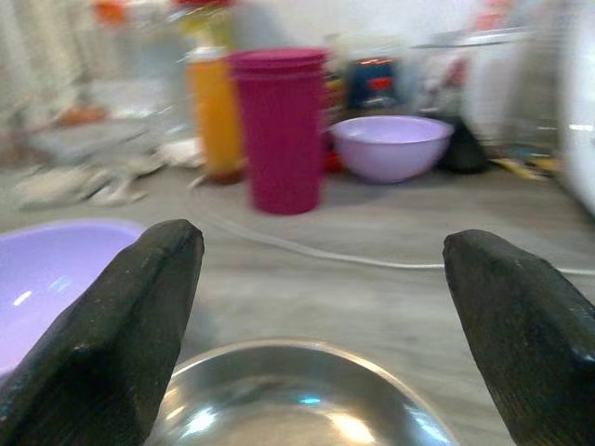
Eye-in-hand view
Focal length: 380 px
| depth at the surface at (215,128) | 18 inches. |
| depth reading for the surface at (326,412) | 7 inches. |
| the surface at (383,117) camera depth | 21 inches. |
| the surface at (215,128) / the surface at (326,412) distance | 14 inches. |
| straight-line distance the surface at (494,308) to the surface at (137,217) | 16 inches. |
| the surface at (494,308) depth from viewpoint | 3 inches. |
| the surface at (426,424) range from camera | 6 inches. |
